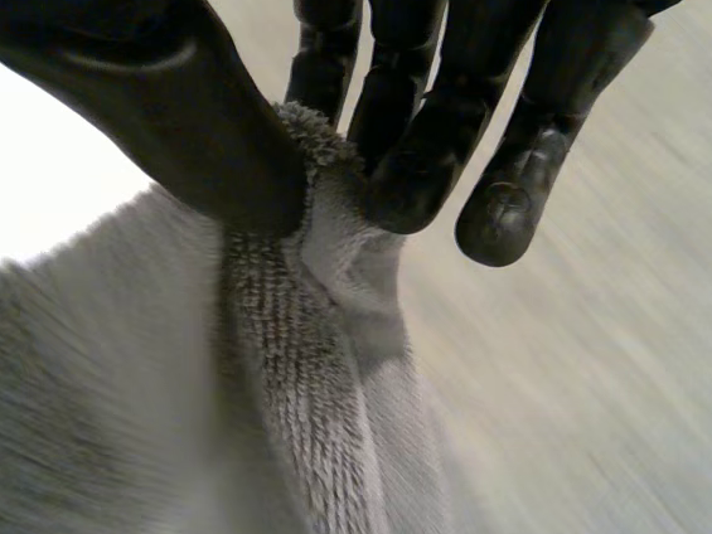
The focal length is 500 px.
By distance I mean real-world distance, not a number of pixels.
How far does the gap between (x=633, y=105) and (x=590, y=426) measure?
1.079 feet

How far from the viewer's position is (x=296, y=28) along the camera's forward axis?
57.5 cm

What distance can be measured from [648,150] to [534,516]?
402 millimetres

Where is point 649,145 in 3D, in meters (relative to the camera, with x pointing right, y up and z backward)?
(0.288, 0.119, -0.494)

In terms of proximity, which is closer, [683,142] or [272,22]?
[683,142]

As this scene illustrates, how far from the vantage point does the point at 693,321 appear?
49.5cm

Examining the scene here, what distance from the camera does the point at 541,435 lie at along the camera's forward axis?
538 millimetres

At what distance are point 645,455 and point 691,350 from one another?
0.117m

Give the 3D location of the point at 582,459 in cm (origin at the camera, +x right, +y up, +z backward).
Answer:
(24.0, -20.3, -52.9)

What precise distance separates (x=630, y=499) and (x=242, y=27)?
2.236 ft

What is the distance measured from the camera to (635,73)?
492 mm

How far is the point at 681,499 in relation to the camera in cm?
51.1

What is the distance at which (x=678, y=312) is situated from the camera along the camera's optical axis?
1.633 ft

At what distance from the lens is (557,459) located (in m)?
0.535

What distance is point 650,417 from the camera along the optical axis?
51.1 centimetres

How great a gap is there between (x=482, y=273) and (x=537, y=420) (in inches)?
6.60

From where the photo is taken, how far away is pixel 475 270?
542 millimetres

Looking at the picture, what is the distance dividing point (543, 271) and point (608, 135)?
0.149 m

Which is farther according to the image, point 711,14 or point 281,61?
point 281,61

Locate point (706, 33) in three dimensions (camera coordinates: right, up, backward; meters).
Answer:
(0.329, 0.220, -0.476)
